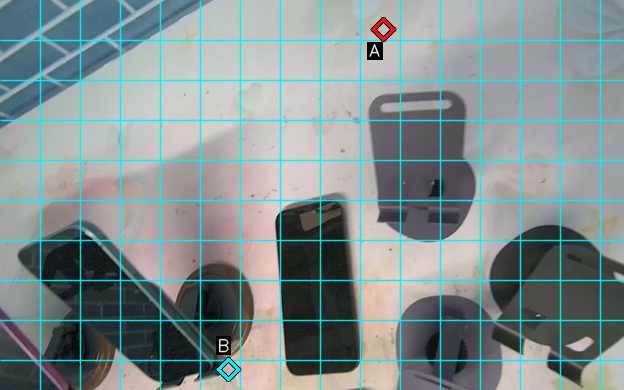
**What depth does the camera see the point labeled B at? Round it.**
31 cm

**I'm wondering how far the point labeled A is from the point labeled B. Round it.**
36 cm

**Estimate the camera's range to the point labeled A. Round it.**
34 cm

